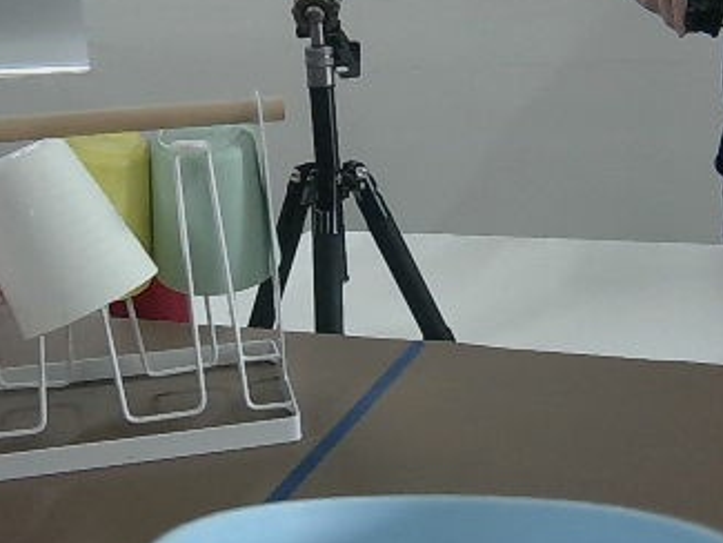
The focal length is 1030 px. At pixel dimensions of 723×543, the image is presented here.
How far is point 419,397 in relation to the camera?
596 millimetres

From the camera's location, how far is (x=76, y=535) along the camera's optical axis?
1.524 feet

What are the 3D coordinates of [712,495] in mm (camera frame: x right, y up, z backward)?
(159, -101, -468)

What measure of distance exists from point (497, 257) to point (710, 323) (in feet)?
1.066

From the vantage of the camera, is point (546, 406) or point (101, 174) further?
point (546, 406)

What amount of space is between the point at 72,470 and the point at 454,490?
195 mm

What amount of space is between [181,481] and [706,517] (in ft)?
0.810

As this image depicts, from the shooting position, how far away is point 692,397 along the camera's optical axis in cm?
57.6

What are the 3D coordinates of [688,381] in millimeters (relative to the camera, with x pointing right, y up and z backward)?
(188, -64, -597)

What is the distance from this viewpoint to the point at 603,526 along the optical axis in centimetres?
16.8

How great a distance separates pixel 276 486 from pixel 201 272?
0.128m

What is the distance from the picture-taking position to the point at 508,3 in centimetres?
245.5

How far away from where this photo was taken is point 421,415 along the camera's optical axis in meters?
0.571

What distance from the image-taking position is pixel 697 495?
1.539 feet

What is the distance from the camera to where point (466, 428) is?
1.803 ft

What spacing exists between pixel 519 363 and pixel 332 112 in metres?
0.312

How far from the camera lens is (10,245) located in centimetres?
49.3

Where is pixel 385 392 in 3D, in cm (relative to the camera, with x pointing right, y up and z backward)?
(1.4, -7.1, -60.2)

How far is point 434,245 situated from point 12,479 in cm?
85.4
